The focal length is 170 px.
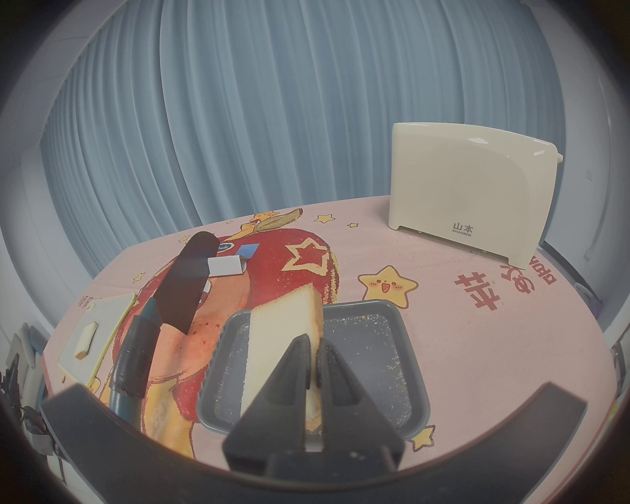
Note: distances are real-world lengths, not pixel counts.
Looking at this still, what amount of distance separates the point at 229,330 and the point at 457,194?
295mm

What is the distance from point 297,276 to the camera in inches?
8.23

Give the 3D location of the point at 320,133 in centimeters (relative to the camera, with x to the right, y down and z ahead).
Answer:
(2.9, -57.3, 71.7)

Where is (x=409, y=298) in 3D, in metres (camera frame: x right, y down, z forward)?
(0.095, 0.046, 0.153)

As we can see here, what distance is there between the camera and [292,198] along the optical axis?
36.19 inches

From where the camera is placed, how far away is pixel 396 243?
231 millimetres

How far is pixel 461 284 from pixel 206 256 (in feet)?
1.070

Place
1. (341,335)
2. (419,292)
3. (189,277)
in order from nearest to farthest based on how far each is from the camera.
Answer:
(341,335) < (419,292) < (189,277)

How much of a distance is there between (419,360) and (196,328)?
0.219 m

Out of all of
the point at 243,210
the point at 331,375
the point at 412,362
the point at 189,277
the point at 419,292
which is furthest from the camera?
the point at 243,210

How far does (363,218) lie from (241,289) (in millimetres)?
243

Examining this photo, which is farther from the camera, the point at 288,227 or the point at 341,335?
the point at 288,227

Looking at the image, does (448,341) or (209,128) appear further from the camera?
(209,128)

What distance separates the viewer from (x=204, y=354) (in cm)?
13.1

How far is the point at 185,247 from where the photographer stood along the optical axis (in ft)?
0.583

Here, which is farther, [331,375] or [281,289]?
[281,289]

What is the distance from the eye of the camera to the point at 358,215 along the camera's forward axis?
330mm

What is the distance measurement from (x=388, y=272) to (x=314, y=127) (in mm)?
810

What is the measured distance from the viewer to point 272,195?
2.994 feet

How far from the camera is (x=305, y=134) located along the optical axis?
0.725 metres

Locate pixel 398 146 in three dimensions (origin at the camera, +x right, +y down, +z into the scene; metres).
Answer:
(0.112, -0.140, 0.190)

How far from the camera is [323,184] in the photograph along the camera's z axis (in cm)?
86.7

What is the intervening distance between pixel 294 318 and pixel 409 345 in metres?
0.088
